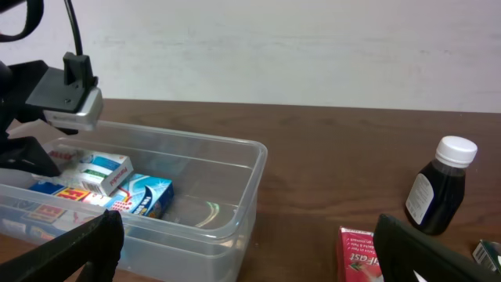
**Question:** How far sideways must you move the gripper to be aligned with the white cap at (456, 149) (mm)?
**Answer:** Right 201 millimeters.

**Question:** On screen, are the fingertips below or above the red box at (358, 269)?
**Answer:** Above.

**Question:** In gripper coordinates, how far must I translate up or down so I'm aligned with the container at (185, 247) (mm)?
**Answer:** Down 82 millimeters.

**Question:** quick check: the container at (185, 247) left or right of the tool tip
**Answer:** Left.

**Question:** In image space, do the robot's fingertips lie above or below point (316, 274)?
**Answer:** Above.

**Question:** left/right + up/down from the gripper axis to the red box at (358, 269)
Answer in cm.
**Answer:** Right 9.7 centimeters; down 12.4 centimeters.

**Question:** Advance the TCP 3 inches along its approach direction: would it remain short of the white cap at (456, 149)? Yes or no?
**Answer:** Yes.

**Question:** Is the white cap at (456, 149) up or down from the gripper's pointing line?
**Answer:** Down.

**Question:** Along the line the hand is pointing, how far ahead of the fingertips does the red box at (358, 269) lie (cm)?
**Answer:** 8.3 centimeters.

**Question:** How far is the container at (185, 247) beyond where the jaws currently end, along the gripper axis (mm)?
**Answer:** 68 millimeters.

